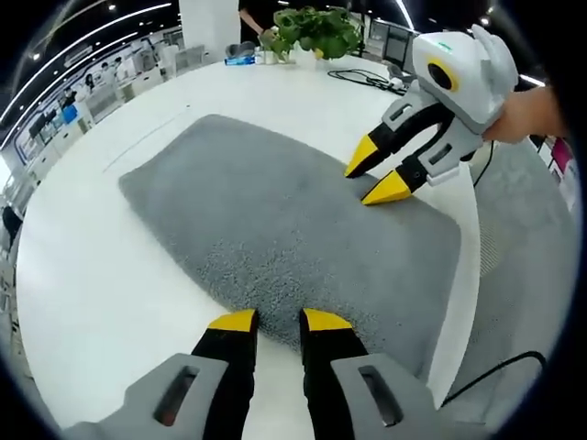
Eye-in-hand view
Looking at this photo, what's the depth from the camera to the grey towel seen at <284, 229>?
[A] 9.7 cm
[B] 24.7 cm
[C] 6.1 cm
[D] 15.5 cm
D

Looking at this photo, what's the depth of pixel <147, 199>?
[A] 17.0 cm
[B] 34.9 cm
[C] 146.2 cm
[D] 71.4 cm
A

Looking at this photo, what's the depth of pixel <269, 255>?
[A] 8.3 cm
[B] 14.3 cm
B

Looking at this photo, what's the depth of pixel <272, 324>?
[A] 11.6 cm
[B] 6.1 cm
A

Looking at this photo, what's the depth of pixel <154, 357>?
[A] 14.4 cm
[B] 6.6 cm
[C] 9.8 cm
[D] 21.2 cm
C

